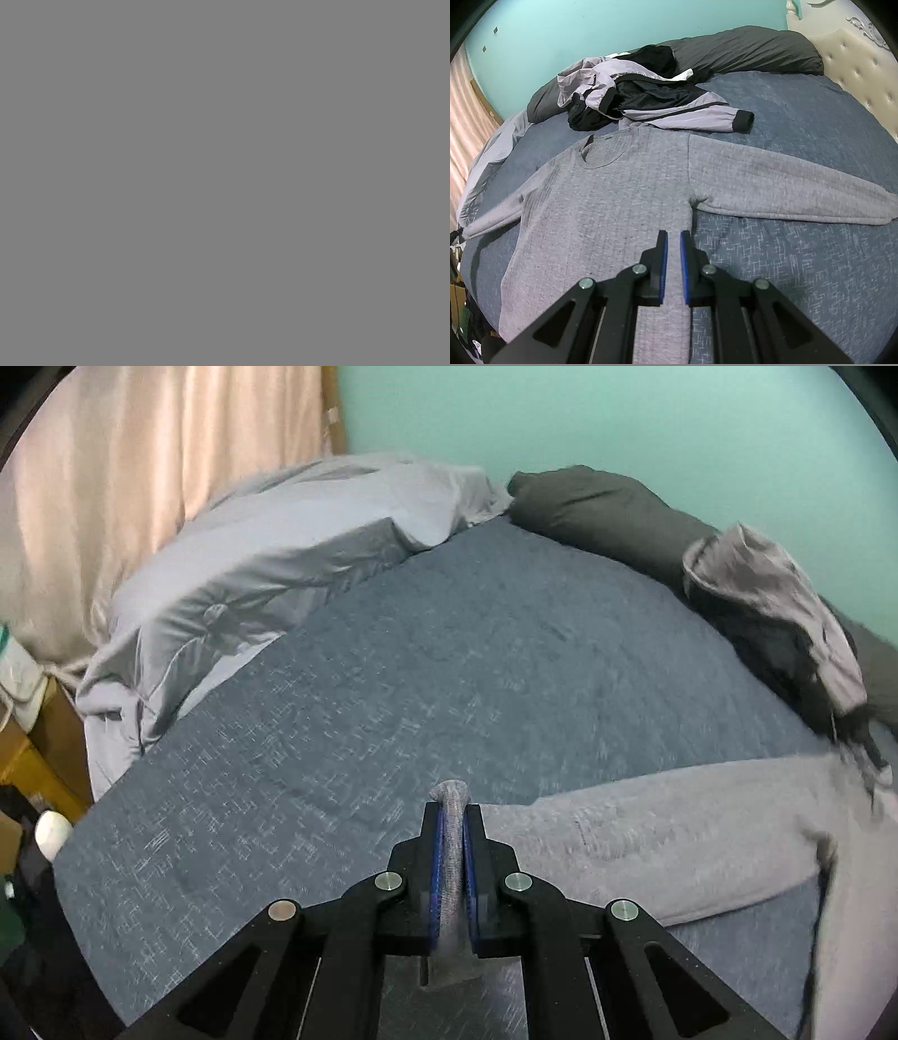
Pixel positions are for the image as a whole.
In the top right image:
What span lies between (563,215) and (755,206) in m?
0.37

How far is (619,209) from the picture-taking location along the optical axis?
0.29m

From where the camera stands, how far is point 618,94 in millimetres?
446

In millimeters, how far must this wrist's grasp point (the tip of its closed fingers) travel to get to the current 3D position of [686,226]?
113

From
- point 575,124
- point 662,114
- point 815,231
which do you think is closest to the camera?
point 815,231

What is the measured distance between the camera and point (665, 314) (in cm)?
18.2

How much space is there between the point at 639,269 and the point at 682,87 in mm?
598

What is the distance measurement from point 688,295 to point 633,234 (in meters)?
0.21

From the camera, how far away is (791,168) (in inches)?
9.96

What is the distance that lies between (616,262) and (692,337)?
155mm

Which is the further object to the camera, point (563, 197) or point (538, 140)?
point (538, 140)

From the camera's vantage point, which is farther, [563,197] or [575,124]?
[575,124]

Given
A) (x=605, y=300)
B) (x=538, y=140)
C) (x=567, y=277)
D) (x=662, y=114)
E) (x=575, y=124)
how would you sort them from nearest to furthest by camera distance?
(x=605, y=300)
(x=567, y=277)
(x=662, y=114)
(x=575, y=124)
(x=538, y=140)

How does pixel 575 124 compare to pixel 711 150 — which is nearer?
pixel 711 150

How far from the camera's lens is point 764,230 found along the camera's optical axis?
227 mm

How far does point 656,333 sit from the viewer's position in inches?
6.59

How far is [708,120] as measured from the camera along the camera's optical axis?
1.251 ft

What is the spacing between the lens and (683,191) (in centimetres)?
27.5

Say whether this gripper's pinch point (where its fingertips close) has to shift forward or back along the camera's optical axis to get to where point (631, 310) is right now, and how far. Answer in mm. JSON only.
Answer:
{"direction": "back", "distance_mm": 78}

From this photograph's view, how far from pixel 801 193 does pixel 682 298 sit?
242 mm

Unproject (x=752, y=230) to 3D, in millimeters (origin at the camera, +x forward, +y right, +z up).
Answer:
(233, 118, -57)

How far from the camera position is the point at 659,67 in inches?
22.02

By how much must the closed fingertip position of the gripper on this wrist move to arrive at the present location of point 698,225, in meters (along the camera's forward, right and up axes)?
(0.131, 0.037, -0.014)

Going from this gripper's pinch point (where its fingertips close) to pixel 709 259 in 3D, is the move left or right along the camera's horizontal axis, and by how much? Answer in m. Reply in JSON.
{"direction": "right", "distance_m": 0.050}

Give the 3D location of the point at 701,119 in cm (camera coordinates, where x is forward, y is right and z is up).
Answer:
(39.3, 6.8, 18.0)

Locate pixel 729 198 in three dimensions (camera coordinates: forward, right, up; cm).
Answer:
(26.2, 8.9, -0.9)

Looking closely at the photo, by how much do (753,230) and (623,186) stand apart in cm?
24.3
